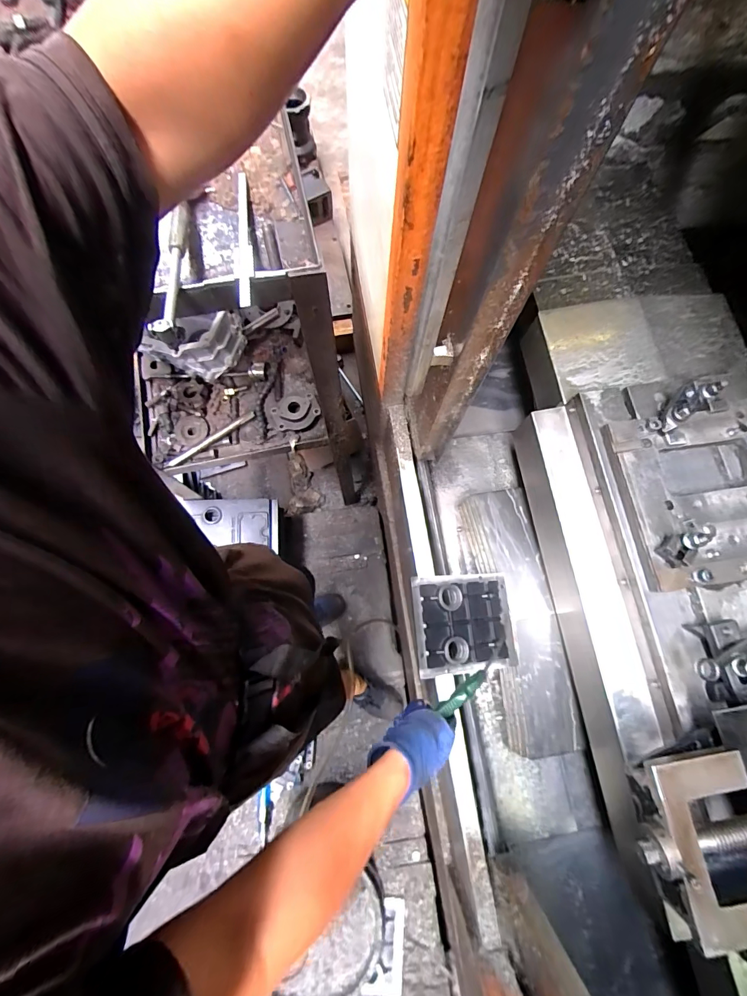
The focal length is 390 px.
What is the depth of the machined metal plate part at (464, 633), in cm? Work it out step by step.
Opposite edges: (464, 575), (464, 674)
Actual size ≈ 22.6 cm
Size in pixels = 674 - 575 = 99 px
Depth = focal length · actual size / size in pixels = 390 · 22.6 / 99 = 89.0 cm
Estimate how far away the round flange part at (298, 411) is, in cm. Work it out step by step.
Opposite edges: (270, 413), (320, 413)
Actual size ≈ 12.9 cm
Size in pixels = 320 - 270 = 50 px
Depth = focal length · actual size / size in pixels = 390 · 12.9 / 50 = 100.6 cm
